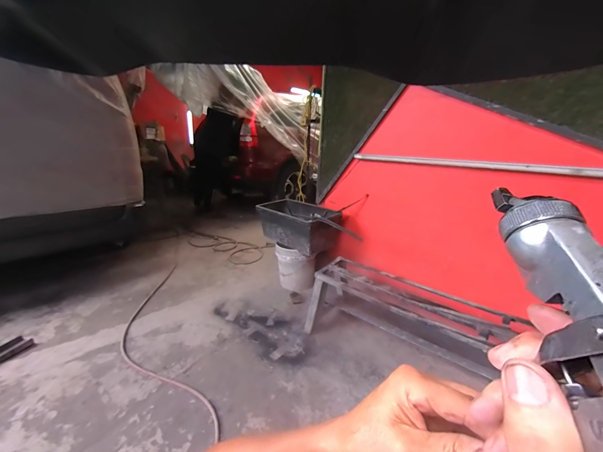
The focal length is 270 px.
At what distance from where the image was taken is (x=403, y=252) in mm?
1567

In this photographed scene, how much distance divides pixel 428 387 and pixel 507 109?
4.404 ft

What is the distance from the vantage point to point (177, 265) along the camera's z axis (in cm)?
204.4

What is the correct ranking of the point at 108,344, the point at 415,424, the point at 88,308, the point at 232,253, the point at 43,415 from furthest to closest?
the point at 232,253 → the point at 88,308 → the point at 108,344 → the point at 43,415 → the point at 415,424

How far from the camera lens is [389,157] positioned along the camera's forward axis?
153.6 centimetres

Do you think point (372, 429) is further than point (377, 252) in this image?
No

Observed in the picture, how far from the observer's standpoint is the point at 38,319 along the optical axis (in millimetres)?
1416

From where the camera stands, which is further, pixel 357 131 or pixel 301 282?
pixel 301 282

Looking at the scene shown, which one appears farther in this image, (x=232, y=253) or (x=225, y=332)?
(x=232, y=253)

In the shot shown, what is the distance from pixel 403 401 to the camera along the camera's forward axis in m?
0.205

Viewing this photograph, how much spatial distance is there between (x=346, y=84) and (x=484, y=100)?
707mm

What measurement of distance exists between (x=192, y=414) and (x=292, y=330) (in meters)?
0.590

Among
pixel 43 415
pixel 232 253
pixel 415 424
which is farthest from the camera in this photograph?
pixel 232 253

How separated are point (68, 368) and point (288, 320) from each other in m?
1.005

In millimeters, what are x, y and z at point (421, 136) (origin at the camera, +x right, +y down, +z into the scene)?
(638, -477, 1422)

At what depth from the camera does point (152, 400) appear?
3.460 feet

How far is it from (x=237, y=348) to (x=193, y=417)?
1.170 ft

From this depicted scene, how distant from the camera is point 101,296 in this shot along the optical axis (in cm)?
166.3

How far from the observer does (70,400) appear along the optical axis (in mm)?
1024

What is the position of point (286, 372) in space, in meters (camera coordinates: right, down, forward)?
(-0.066, 0.670, 1.222)

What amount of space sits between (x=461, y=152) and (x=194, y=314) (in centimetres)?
165.1

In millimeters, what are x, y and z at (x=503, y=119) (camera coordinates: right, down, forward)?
(868, -456, 1147)

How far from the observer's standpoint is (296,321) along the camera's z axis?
1.520 meters
